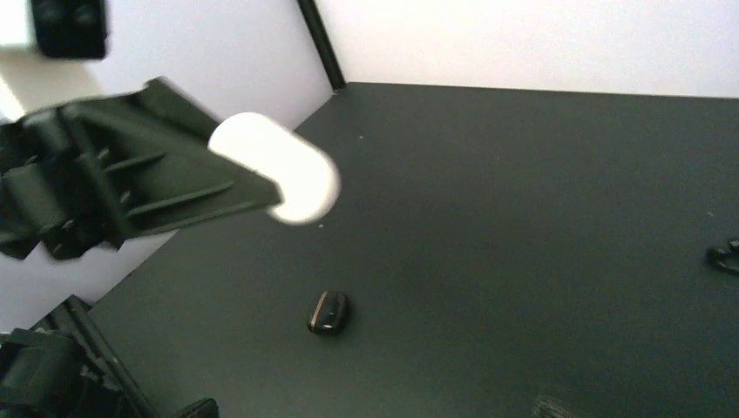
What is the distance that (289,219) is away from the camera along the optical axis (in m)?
0.187

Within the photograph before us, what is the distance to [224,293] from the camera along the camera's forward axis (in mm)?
532

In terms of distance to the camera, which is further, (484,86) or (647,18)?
(484,86)

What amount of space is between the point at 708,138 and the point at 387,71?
595mm

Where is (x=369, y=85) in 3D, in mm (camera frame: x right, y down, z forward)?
(11, -290, 876)

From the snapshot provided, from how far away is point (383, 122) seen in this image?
73.5 cm

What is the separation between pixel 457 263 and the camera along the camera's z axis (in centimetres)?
44.4

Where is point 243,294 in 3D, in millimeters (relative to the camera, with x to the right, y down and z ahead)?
(-168, 117, 520)

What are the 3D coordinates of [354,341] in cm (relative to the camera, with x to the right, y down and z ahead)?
(-1.2, 14.4, 41.4)

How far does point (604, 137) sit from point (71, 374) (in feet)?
2.271

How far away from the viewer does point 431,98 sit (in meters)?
0.738

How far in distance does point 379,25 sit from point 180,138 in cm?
72.4

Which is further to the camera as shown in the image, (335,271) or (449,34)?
(449,34)

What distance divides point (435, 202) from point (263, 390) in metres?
0.317

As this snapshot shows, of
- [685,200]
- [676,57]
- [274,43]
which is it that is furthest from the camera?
[274,43]

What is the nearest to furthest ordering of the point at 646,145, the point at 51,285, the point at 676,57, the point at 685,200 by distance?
1. the point at 685,200
2. the point at 646,145
3. the point at 676,57
4. the point at 51,285

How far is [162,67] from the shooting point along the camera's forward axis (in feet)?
2.217

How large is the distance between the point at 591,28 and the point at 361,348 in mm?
564

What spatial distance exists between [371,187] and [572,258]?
0.992 feet

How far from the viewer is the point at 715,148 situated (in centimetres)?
44.3

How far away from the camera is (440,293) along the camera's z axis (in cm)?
42.2

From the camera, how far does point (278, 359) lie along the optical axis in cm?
42.9

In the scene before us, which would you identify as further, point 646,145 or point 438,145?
point 438,145
